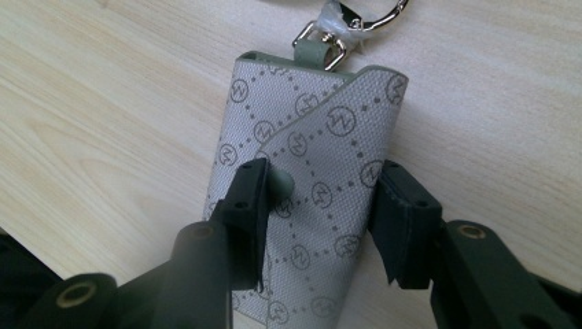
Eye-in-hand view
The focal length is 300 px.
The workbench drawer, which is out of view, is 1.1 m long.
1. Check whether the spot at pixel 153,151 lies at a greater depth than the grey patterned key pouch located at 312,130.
yes
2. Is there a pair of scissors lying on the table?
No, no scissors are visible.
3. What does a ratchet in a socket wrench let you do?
It lets you keep turning a fastener in one direction by swinging the handle back and forth without removing the socket.
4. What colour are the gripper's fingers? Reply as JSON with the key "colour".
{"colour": "black"}
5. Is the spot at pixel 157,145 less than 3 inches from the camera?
no
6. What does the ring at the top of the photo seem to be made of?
It seems to be made of shiny metal.
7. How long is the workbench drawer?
1.1 m
